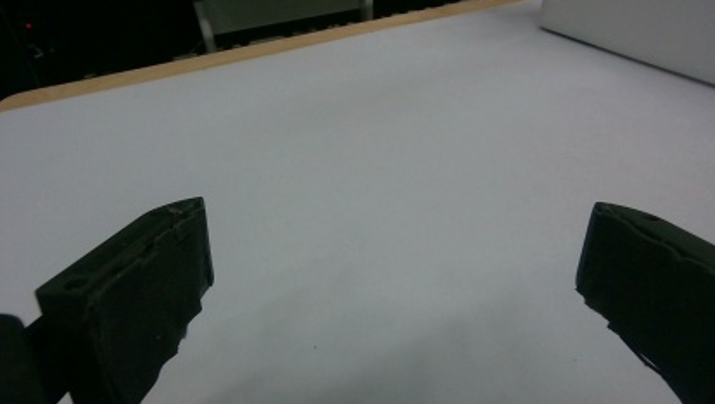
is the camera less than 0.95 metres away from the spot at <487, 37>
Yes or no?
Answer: Yes
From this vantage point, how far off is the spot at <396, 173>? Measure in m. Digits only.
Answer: 0.246
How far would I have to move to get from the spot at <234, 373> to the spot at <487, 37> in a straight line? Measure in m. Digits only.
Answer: 0.433
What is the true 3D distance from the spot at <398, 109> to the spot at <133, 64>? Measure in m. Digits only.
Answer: 1.679
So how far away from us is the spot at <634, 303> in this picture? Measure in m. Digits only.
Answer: 0.077
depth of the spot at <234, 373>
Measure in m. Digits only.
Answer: 0.151
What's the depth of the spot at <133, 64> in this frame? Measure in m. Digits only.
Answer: 1.572
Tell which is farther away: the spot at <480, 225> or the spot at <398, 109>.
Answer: spot at <398, 109>
